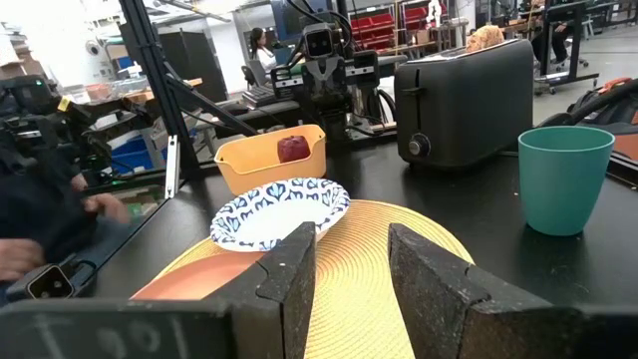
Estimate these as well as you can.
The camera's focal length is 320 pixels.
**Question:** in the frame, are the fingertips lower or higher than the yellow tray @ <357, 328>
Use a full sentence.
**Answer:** The fingertips are higher in the frame.

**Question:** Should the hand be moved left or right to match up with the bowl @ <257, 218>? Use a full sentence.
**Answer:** To grasp the bowl @ <257, 218>, the jaws have to slide left.

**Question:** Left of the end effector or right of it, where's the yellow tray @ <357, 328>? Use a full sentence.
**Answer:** In this image, the yellow tray @ <357, 328> sits on the gripper's right.

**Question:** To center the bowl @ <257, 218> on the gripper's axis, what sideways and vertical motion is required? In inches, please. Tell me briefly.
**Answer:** Go 4.2 inches left and 6.2 inches down.

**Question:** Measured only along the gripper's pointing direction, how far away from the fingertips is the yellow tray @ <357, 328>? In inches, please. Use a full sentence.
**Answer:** For the fingertips to be even with the yellow tray @ <357, 328>, the arm must advance 4.7 inches.

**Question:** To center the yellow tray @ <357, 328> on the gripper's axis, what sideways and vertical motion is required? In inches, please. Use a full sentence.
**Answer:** It's 0.7 inches right and 6.4 inches down in the gripper's frame.

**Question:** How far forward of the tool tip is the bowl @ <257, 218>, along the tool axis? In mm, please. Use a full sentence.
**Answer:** To be level with the bowl @ <257, 218>, the gripper must still advance 316 millimeters.

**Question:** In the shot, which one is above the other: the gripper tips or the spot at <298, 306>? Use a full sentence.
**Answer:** The gripper tips appear above the spot at <298, 306> in the shot.

